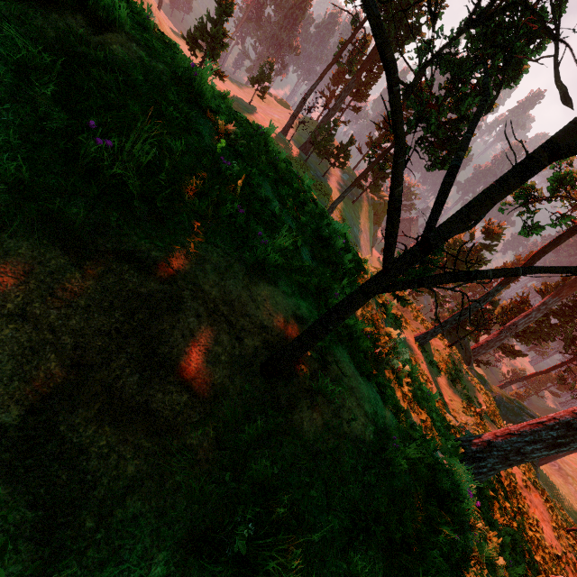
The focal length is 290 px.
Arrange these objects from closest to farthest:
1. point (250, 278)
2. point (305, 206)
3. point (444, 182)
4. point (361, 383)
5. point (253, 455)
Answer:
point (444, 182), point (253, 455), point (250, 278), point (361, 383), point (305, 206)

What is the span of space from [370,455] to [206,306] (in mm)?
2218

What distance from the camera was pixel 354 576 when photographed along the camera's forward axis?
7.41 ft

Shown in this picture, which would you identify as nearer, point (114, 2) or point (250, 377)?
point (250, 377)

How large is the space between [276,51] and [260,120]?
188ft

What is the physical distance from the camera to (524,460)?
8438 mm

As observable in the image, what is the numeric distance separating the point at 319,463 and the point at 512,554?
10.5 metres

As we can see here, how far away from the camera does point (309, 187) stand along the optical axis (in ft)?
29.6

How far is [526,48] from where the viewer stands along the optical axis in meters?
18.0

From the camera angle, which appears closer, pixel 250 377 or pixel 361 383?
pixel 250 377

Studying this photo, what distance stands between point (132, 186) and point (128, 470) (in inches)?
80.8

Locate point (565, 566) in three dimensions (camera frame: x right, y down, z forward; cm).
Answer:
(1127, 1131, 1173)

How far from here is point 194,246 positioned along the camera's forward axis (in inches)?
108

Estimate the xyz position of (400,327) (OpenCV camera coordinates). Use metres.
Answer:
(7.83, 2.74, 20.12)

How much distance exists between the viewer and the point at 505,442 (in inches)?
343

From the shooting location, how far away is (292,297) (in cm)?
355

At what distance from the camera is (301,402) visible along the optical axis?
2.70 meters

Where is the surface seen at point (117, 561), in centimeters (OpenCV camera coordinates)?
(-83, 133, 141)

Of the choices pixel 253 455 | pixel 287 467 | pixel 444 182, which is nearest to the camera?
pixel 444 182

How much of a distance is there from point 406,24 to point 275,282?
137 ft

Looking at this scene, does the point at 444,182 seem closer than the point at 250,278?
Yes

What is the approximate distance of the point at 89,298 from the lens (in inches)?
77.4

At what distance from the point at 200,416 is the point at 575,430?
34.0ft
